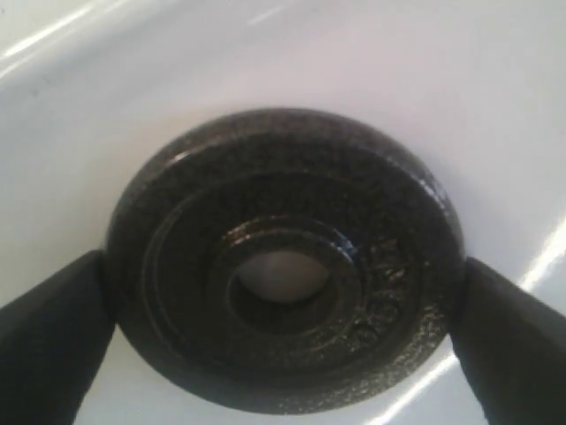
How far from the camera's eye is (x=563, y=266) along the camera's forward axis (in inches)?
5.13
